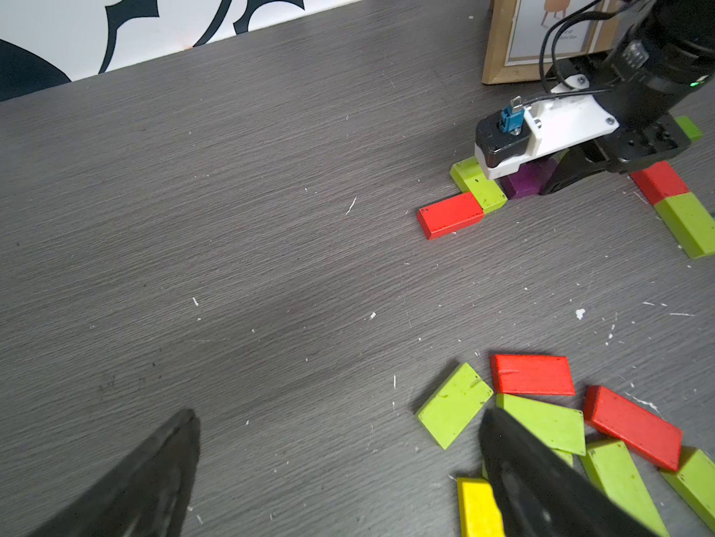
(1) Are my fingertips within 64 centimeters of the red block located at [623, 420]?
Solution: Yep
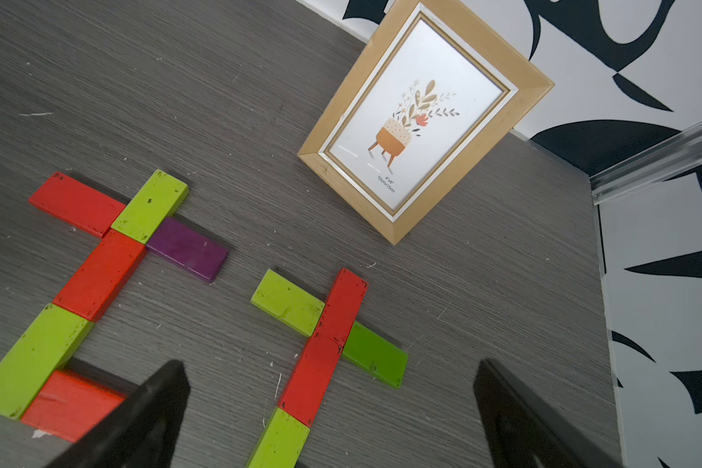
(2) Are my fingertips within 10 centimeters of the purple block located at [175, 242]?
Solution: Nope
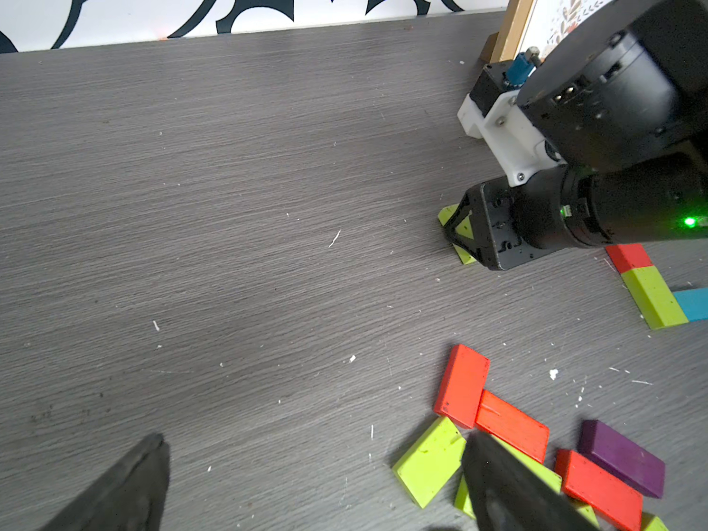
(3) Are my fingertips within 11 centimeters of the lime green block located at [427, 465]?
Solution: Nope
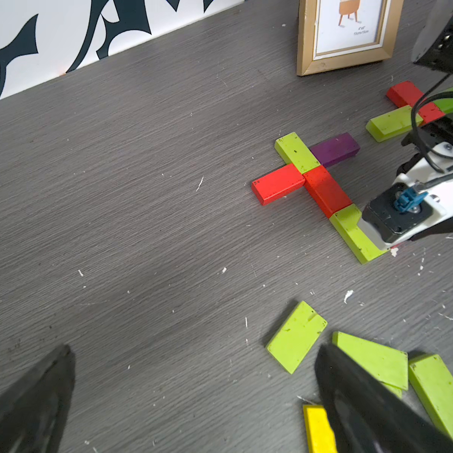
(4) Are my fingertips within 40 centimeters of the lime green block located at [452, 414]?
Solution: Yep
